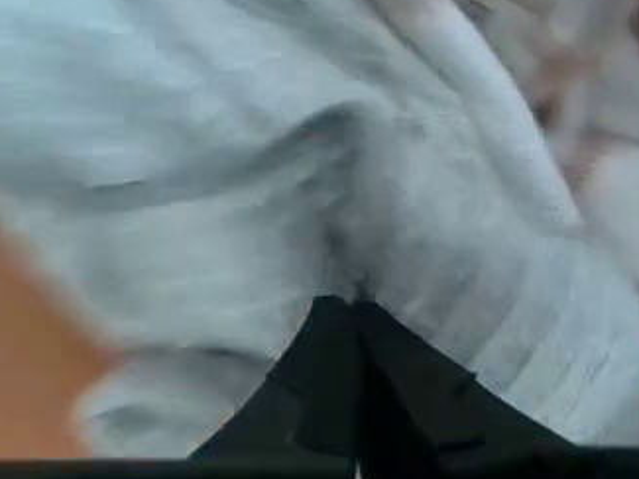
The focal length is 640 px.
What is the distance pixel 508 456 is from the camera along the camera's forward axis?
6.0 cm

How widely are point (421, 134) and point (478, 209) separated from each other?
0.02 metres

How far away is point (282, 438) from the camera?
62mm

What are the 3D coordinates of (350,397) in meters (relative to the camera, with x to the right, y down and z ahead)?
(0.003, 0.018, 0.072)

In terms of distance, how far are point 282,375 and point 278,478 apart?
4.2 cm

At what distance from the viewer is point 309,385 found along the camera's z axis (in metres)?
0.07

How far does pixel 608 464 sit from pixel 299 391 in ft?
0.13

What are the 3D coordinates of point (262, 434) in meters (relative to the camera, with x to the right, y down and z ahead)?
(-0.006, 0.019, 0.063)

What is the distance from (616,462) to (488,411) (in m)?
0.03

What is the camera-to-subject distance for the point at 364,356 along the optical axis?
8.6 centimetres

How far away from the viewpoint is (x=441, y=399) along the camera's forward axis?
2.82 inches

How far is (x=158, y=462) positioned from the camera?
0.120ft

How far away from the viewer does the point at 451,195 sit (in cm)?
10.8

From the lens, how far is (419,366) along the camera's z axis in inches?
3.18

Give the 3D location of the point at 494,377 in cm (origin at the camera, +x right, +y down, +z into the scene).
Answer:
(3.2, 2.5, 11.8)

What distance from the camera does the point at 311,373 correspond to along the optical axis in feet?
0.25
